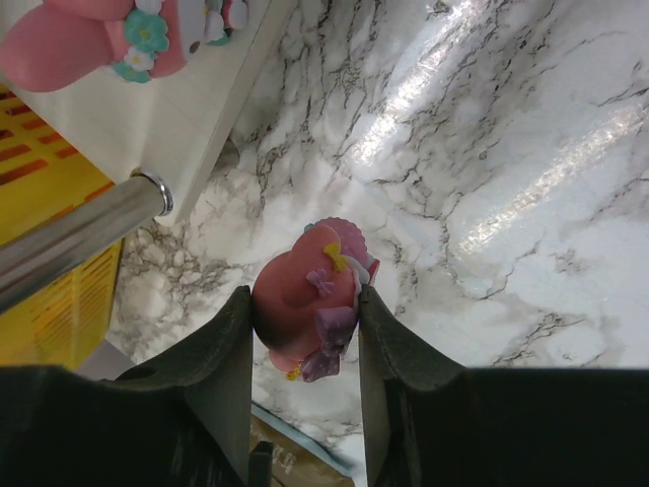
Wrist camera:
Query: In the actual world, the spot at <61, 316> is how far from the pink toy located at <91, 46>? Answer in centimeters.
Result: 34.5
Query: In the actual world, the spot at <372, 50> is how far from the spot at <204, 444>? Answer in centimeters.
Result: 18.5
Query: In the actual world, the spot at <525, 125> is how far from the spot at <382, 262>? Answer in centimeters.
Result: 12.1
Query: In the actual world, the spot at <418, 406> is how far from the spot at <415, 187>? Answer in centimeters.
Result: 19.0
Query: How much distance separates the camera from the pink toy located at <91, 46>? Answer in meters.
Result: 0.106
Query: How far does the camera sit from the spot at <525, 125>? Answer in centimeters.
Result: 18.2
